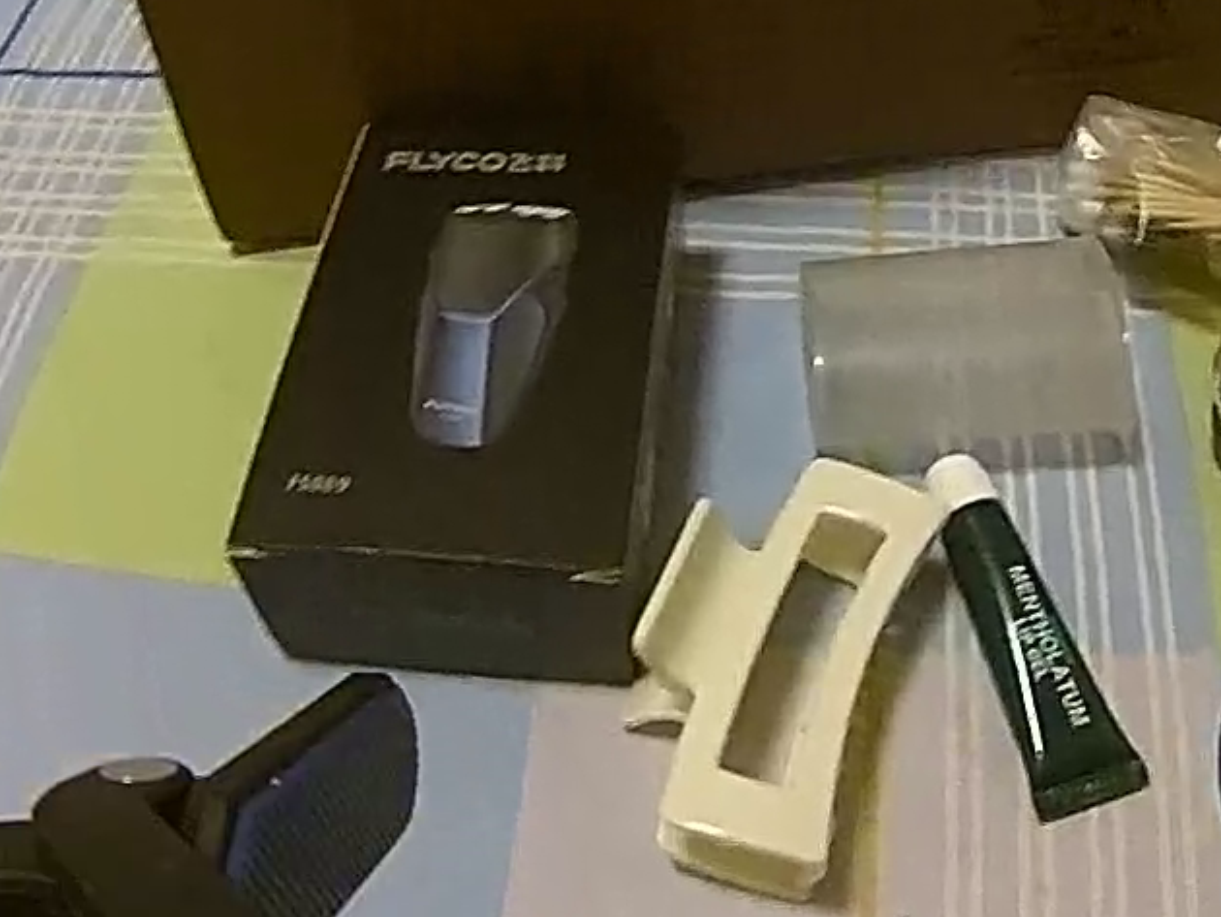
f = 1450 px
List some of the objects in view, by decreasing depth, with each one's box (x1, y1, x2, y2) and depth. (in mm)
- clear plastic container: [800, 238, 1140, 469]; 331 mm
- dark green ointment tube: [924, 454, 1147, 822]; 279 mm
- black shaver box: [229, 111, 676, 682]; 274 mm

